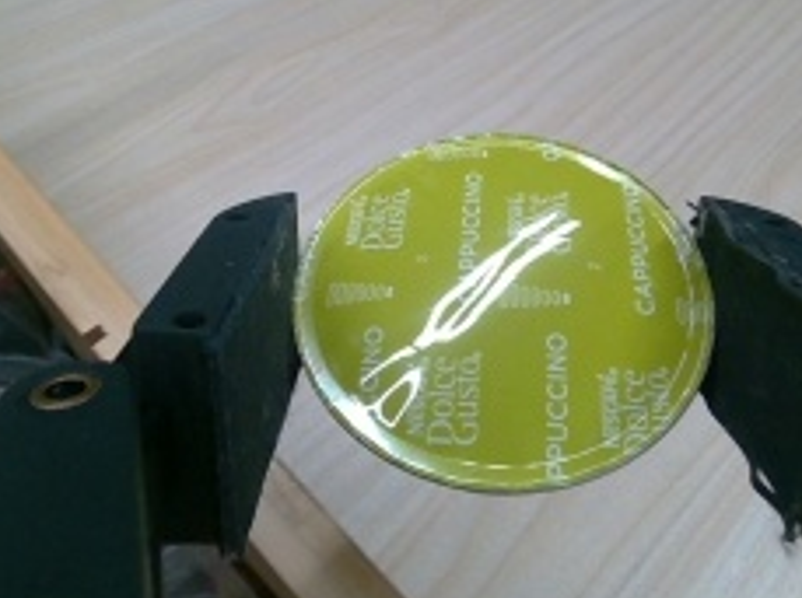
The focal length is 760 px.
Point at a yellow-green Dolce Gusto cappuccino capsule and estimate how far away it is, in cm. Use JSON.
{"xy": [506, 305], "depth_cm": 8.2}
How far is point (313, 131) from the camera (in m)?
0.29
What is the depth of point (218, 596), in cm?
12.6
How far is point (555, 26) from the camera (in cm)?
34.3
